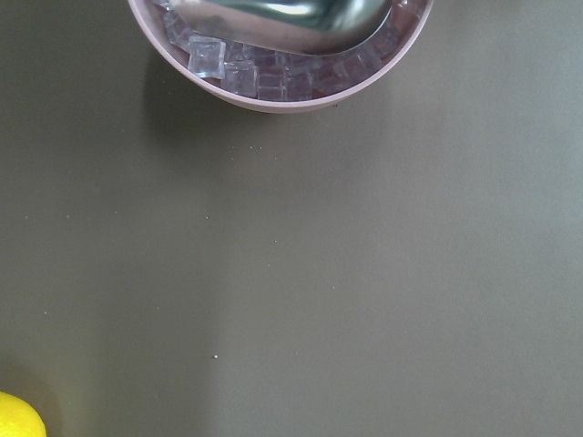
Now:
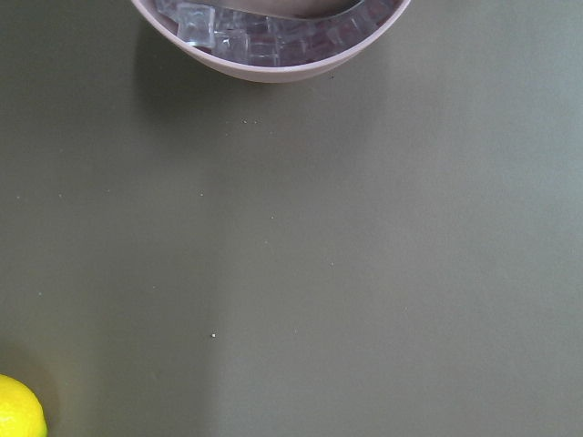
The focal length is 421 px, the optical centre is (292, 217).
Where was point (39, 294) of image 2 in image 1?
[44, 313]
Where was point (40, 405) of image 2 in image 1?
[43, 424]
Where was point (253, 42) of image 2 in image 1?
[261, 73]
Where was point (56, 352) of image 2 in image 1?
[59, 371]
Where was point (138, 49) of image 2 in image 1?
[147, 75]
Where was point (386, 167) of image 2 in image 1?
[387, 193]
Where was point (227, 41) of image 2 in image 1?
[236, 72]
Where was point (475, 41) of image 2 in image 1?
[475, 73]
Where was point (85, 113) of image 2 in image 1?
[94, 136]
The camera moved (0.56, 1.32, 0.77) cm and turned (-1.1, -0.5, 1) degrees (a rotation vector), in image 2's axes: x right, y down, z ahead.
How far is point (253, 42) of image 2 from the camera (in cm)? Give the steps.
In image 1: (261, 73)
Lens distortion: small
Corrected for the turn = (261, 73) rotated by (1.1, 0.5, -1) degrees = (262, 65)
Disparity in y = 65 - 42 = 23 px
Pixels from centre = 65 - 217 = -152 px
Depth = (focal length * move down - pixels from centre * move ahead) / disparity = (421 * 1.32 - (-152) * 0.77) / 23 = (555.72 - (-117.04)) / 23 = 672.76 / 23 = 29.3 cm
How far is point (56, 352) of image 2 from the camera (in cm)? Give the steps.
In image 1: (59, 371)
Lens distortion: small
Corrected for the turn = (59, 371) rotated by (1.1, 0.5, -1) degrees = (68, 365)
Disparity in y = 365 - 352 = 13 px
Pixels from centre = 365 - 217 = 148 px
Depth = (focal length * move down - pixels from centre * move ahead) / disparity = (421 * 1.32 - 148 * 0.77) / 13 = (555.72 - 113.96) / 13 = 441.76 / 13 = 34.0 cm
